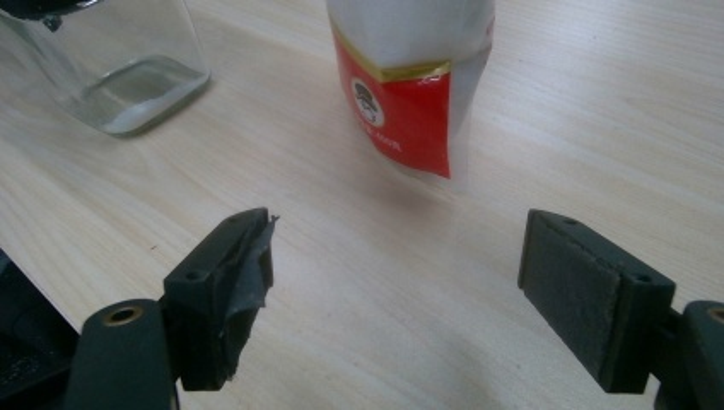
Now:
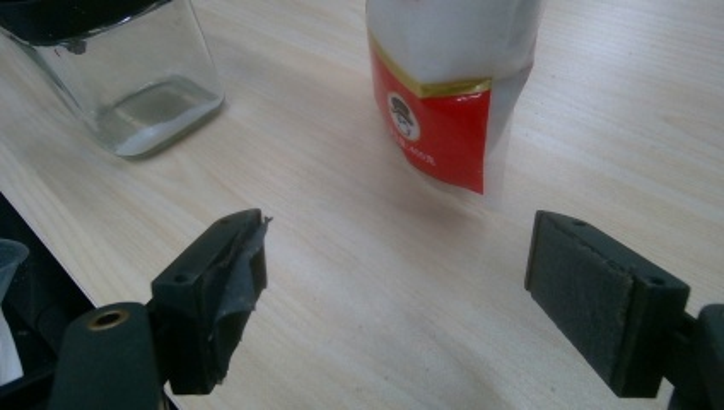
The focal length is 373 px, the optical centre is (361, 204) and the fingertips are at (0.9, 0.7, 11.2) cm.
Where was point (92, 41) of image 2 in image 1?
[73, 16]
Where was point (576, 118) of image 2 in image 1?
[541, 101]
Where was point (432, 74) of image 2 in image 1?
[391, 58]
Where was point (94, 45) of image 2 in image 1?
[76, 21]
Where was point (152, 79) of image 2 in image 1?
[133, 58]
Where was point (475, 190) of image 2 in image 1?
[442, 174]
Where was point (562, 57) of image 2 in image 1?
[529, 41]
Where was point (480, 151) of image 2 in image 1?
[443, 135]
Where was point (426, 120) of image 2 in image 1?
[388, 105]
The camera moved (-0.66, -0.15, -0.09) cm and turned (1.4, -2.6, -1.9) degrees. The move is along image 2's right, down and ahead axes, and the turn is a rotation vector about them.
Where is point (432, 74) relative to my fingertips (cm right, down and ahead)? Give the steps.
Same point in image 1: (391, 58)
Lens distortion: small
With the camera's turn undone = (391, 58) rotated by (-1.4, 2.6, 1.9) degrees = (412, 69)
Parallax in x = 412 - 432 = -20 px
Pixels from centre = 412 - 361 = 51 px
Depth = (focal length × move right - pixels from centre × move ahead) / parallax = (373 × (-0.66) - 51 × (-0.09)) / (-20) = (-246.18 - (-4.59)) / (-20) = -241.59 / (-20) = 12.1 cm
Right of the camera = (x - centre x) × depth / focal length = (432 - 361) × 12.1 / 373 = 2.3 cm
Down from the camera = (y - centre y) × depth / focal length = (74 - 204) × 12.1 / 373 = -4.2 cm
From the fingertips = (right, down, depth) - fingertips = (2.3, -4.2, 12.1) - (0.9, 0.7, 11.2) = (1.4, -4.9, 0.9) cm
Between the fingers? no
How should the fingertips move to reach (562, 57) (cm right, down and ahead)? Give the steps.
Same point in image 1: (529, 41)
Lens distortion: small
With the camera's turn undone = (529, 41) rotated by (-1.4, 2.6, 1.9) degrees = (553, 54)
Parallax in x = 553 - 562 = -9 px, too small to triangulate
Depth ≈ 24.0 cm
Right of the camera ≈ 13.1 cm
Down from the camera ≈ -9.6 cm
From the fingertips = (right, down, depth) - fingertips = (13.1, -9.6, 24.0) - (0.9, 0.7, 11.2) = (12.2, -10.3, 12.8) cm
Between the fingers? no
